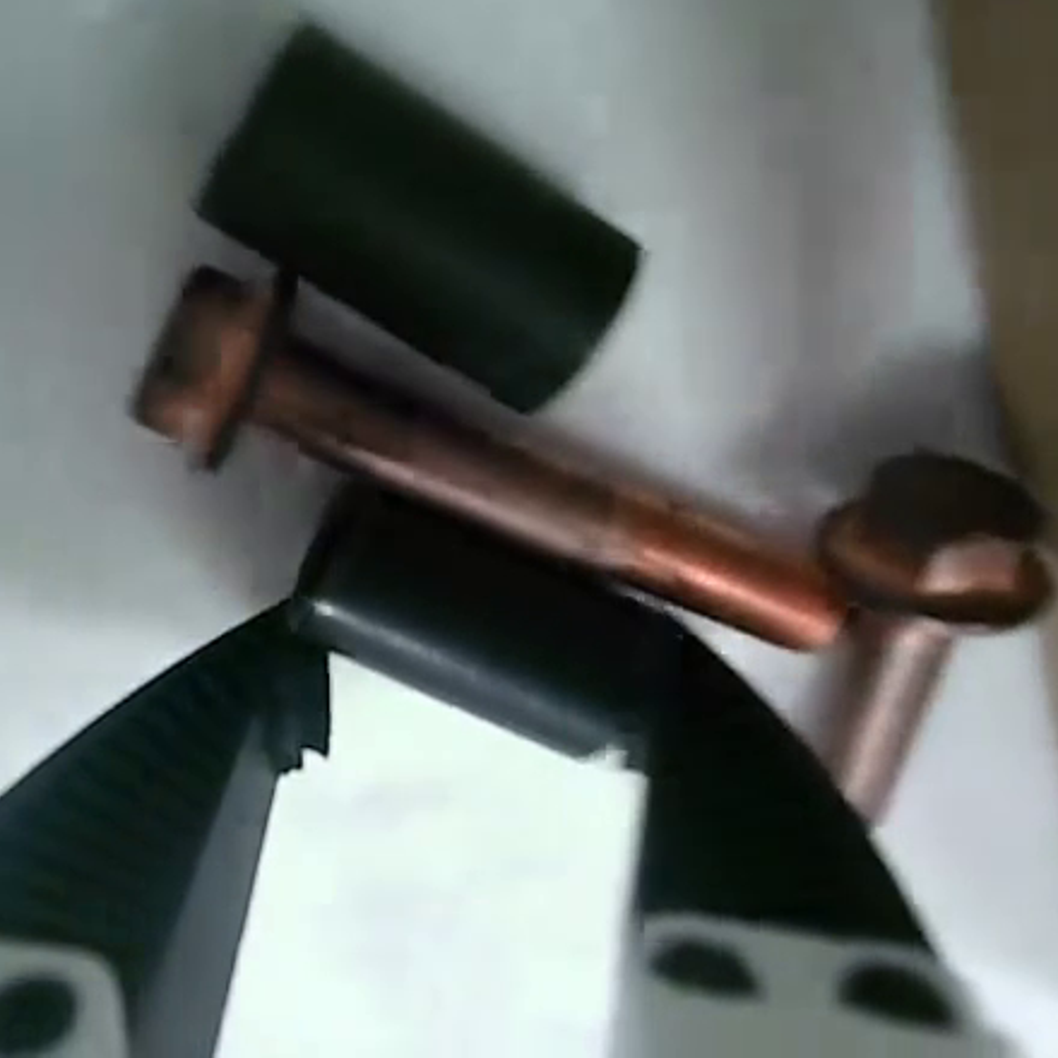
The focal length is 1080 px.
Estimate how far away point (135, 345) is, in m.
0.116
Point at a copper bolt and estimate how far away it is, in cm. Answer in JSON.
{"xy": [227, 366], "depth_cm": 10.8}
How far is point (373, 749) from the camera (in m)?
0.142
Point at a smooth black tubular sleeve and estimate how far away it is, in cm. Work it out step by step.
Position in the image: (345, 179)
Opposite edges: (245, 114), (600, 335)
Span in the image = √((600 - 245)² + (335 - 114)²) = 418 px
Actual span ≈ 3.9 cm
Distance = focal length × actual span / span in the image = 1080 × 3.9 / 418 = 10.1 cm
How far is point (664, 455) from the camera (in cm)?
12.2
